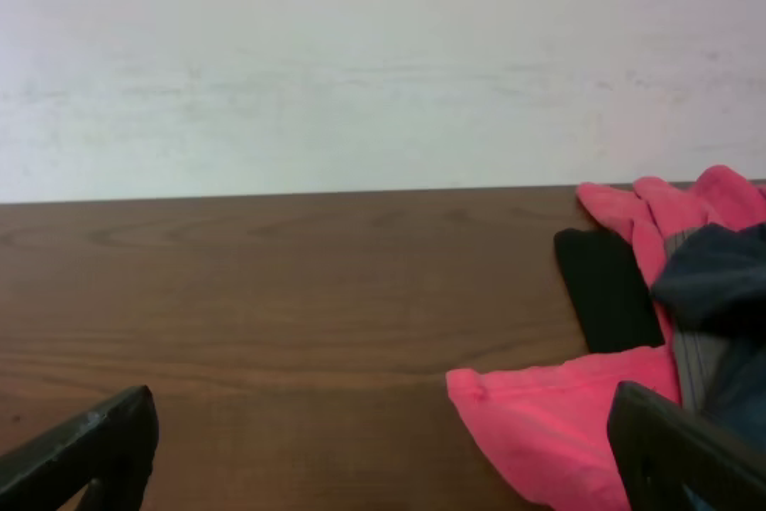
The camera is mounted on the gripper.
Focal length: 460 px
Q1. Relative to my gripper, is the navy cloth near x=746, y=283 on the left or the right? Reply in plain English.
A1. The navy cloth near x=746, y=283 lies to the gripper's right.

